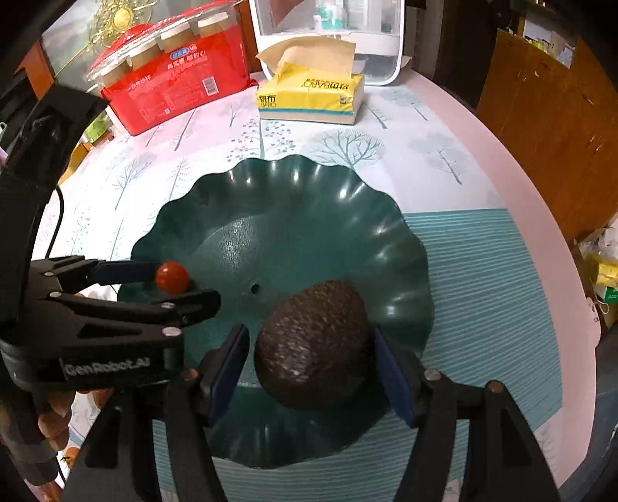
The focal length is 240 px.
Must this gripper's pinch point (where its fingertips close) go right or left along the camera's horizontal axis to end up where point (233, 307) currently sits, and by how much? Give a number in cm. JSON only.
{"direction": "left", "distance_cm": 5.6}

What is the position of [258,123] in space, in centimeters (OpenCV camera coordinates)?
(-7.1, -19.8, 28.1)

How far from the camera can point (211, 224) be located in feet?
0.643

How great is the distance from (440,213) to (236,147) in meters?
0.244

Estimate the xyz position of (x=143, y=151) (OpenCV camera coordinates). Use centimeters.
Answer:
(-29.1, -19.9, 30.0)

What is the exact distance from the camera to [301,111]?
10.19 inches

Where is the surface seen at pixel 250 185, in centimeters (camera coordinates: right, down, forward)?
(-5.4, -7.2, 20.1)

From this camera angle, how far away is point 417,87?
33.2cm

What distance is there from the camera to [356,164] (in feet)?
0.741

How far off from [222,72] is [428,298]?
18.53 inches

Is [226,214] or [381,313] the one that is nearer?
[381,313]

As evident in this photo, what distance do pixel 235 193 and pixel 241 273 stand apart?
79 millimetres

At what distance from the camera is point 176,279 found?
0.161 meters

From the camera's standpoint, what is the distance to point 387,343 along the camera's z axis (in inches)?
3.85

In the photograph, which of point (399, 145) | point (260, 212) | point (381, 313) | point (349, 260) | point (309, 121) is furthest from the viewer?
point (309, 121)

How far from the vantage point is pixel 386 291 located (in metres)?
0.150

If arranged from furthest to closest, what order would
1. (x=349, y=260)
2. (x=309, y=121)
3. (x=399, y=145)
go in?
(x=309, y=121)
(x=399, y=145)
(x=349, y=260)

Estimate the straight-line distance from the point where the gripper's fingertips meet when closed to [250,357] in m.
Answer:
0.050

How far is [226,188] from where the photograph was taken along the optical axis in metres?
0.201

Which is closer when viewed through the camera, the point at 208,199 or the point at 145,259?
the point at 145,259

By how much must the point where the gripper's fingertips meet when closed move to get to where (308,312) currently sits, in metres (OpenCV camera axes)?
(-0.002, -0.016, -0.030)

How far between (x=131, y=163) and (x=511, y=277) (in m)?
0.539

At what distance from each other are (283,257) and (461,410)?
14.9 centimetres

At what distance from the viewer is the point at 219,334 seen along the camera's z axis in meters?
0.154

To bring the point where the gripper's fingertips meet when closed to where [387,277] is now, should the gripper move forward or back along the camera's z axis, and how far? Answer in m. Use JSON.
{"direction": "forward", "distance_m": 0.024}

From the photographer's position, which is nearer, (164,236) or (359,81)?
(164,236)

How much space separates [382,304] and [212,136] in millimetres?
312
